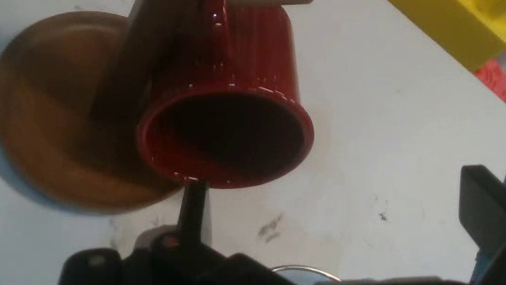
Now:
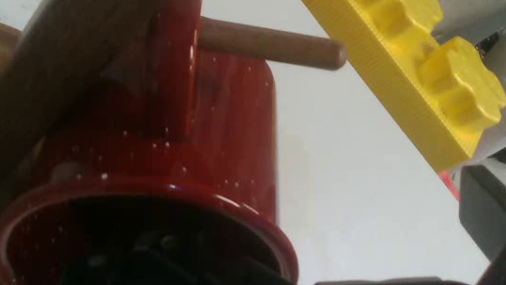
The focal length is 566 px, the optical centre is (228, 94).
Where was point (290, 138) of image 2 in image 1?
[324, 55]
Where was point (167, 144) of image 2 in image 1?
[221, 64]
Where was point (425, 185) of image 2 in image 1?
[446, 72]
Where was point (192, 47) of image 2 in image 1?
[224, 7]
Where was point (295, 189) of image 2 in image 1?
[332, 91]
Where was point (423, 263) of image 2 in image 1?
[448, 132]
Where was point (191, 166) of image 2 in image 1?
[237, 74]
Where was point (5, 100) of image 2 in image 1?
[127, 58]
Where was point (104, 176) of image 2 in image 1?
[191, 85]
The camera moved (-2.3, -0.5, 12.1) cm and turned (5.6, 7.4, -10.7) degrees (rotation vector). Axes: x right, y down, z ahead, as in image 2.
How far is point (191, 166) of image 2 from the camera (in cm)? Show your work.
In image 1: (237, 74)
Lens distortion: small
Corrected for the turn = (237, 74) rotated by (-5.6, -7.4, 10.7) degrees = (162, 124)
Parallax in y = 124 - 166 = -42 px
Pixels from centre = 124 - 94 = 30 px
Depth = (focal length · move down - pixels from centre · move ahead) / parallax = (566 · (-0.5) - 30 · 12.1) / (-42) = (-283 - 363) / (-42) = -646 / (-42) = 15.4 cm
